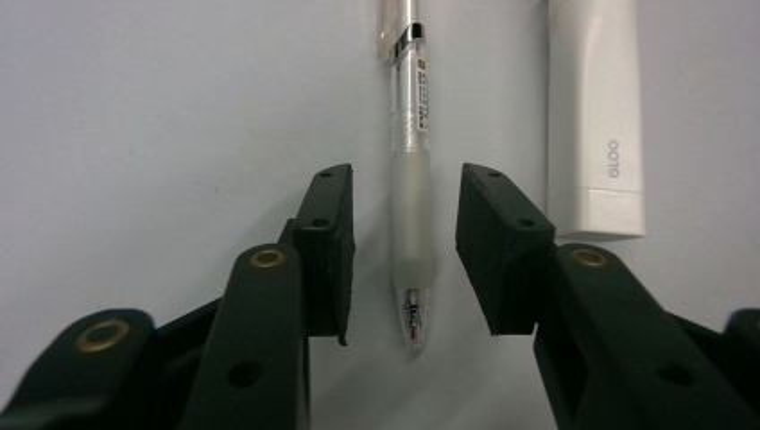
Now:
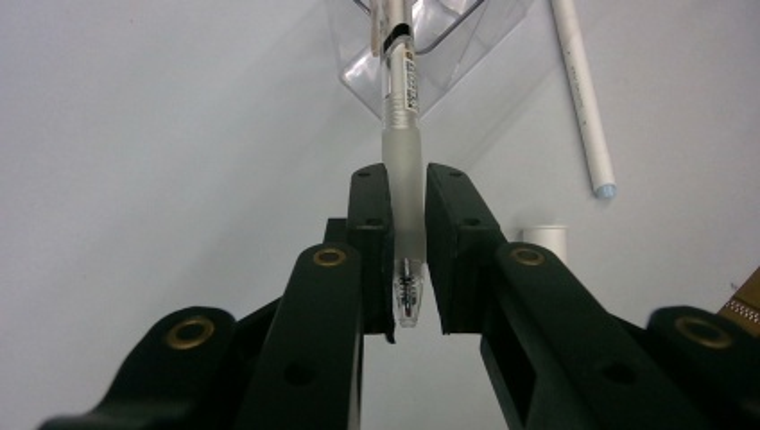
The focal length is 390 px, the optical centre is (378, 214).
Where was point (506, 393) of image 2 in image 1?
on the gripper
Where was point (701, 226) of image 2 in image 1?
out of view
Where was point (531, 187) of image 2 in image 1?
out of view
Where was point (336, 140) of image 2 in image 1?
out of view
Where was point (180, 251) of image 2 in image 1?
out of view
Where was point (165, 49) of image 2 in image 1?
out of view
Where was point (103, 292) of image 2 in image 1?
out of view
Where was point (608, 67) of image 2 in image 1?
out of view
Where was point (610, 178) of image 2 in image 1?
out of view
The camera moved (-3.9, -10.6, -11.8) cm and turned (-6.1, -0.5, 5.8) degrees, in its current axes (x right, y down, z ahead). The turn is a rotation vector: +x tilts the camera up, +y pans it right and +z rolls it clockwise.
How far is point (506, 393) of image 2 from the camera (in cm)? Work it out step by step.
In image 1: it moves with the camera, so can't triangulate
Depth ≈ 7.3 cm
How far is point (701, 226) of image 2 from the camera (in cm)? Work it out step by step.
In image 1: out of view, so can't triangulate
Depth ≈ 24.7 cm
